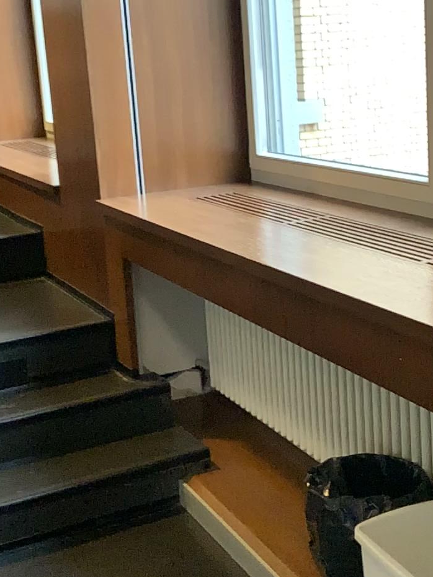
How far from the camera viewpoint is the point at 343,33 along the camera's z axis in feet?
13.2

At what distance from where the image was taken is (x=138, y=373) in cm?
398

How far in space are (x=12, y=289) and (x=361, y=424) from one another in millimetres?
2164

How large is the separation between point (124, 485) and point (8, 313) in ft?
3.56

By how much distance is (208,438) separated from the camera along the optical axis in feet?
12.0

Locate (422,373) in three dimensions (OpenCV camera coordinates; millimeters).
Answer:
(403, 166, 1931)

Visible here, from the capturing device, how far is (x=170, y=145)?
12.7 ft

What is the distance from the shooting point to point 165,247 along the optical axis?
3079mm

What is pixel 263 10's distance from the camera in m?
3.83

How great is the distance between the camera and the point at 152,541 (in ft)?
10.3

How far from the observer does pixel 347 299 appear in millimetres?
2133

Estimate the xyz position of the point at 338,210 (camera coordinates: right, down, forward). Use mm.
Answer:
(389, -248, 3138)

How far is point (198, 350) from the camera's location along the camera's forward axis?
12.6 feet

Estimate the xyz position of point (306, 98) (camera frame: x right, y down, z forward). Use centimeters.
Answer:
(38, -80, 412)
